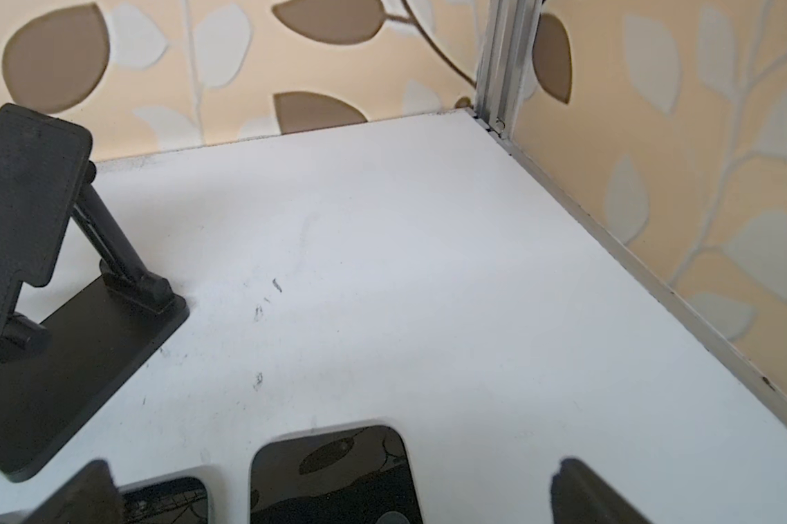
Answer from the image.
### how far left or right do the fingers have to go to be in line with the black hinged stand at column 30, row 219
(in mm) Tell me briefly.
Estimate: 133mm to the left.

### How far ahead of your fingertips is the black hinged stand at column 30, row 219, counting only the way the gripper faces? (in mm) Tell me briefly.
Close to 124mm.

